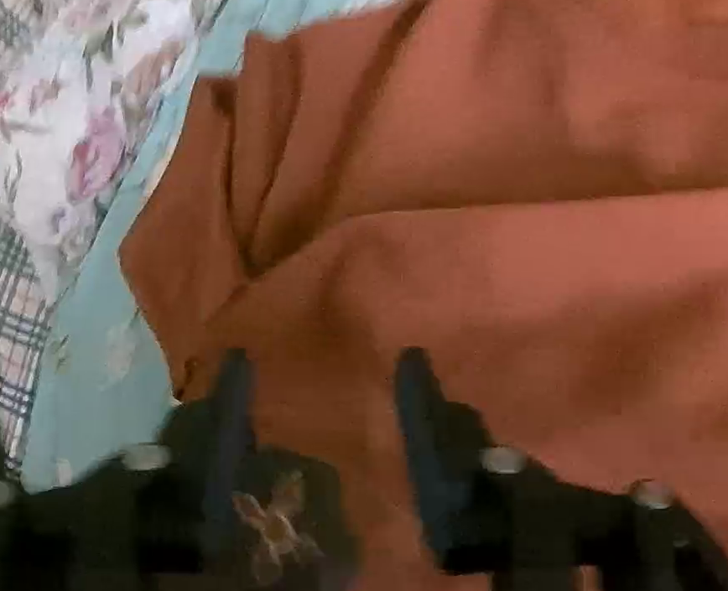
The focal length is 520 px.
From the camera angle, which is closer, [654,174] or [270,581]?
[654,174]

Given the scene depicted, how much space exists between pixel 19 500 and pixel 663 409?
135 millimetres

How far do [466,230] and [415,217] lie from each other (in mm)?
19

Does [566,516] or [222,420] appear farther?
[222,420]

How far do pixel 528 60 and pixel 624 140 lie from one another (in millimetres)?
47

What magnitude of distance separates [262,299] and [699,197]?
0.504ft

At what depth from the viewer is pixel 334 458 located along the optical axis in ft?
0.595

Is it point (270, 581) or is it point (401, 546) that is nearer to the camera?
point (401, 546)

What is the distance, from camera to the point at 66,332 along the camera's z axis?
446 millimetres

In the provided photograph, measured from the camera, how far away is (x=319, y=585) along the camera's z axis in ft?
0.543

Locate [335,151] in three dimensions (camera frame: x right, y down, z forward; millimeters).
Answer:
(-12, -63, 219)

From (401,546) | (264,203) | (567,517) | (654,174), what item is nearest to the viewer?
(567,517)

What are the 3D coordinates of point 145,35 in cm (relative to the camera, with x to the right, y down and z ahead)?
(-20.9, -24.7, 41.8)

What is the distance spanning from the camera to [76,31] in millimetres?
424

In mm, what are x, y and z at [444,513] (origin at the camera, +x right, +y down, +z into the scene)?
(13, 35, 78)

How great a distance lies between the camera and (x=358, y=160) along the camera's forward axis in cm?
20.1

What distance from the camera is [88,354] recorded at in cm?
39.5

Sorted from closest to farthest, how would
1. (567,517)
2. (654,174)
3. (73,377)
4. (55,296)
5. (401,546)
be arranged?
(567,517), (654,174), (401,546), (73,377), (55,296)

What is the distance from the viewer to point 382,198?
18.9 cm

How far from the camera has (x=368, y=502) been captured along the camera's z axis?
166 millimetres

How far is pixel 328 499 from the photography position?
0.582ft

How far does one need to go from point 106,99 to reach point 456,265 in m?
0.437

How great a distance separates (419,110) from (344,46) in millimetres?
65
